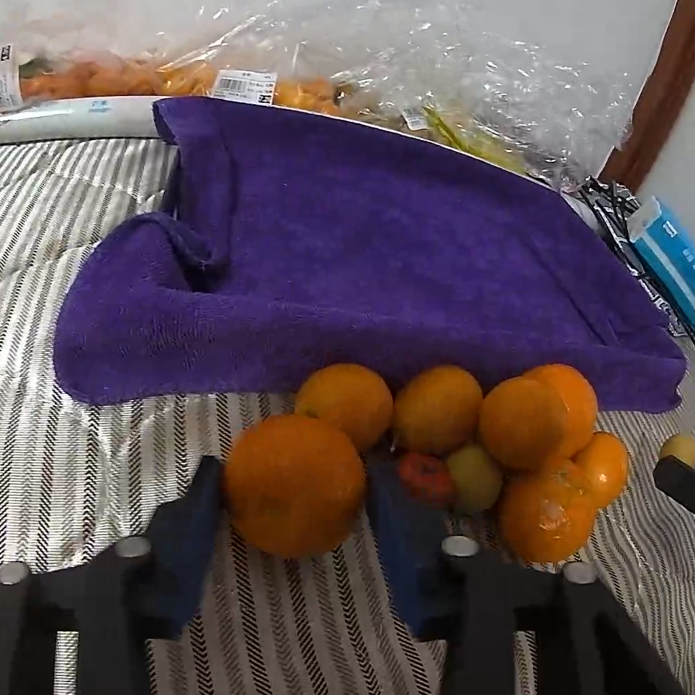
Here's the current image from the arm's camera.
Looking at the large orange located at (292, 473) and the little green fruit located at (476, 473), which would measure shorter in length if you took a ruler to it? the little green fruit
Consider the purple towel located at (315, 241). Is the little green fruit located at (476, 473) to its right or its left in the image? right
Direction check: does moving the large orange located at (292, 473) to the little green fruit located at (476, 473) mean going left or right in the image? right
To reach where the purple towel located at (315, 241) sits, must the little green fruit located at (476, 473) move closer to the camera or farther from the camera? farther
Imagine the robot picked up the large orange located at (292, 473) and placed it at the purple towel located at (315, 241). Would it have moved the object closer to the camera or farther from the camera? farther
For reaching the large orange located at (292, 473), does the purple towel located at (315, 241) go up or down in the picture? down
